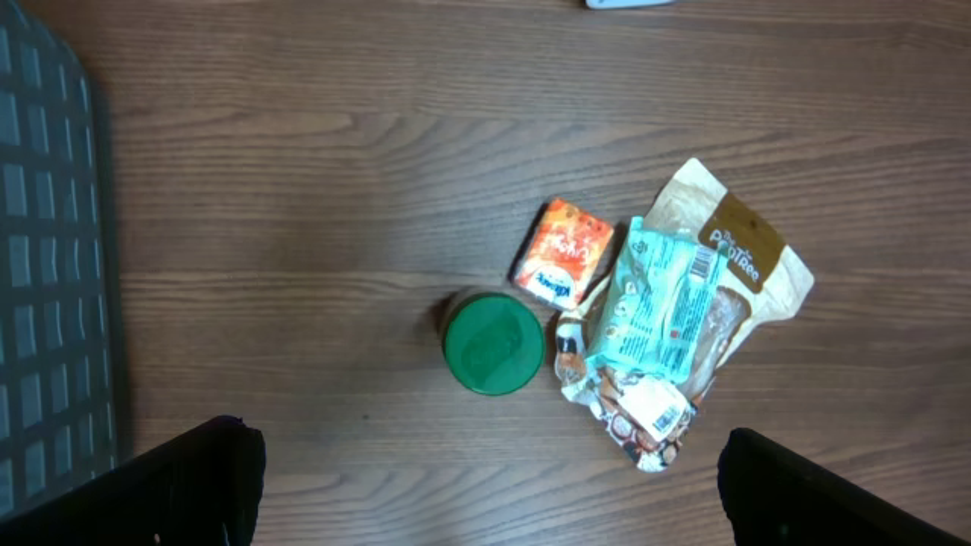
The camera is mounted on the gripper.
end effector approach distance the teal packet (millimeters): 265
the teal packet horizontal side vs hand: right
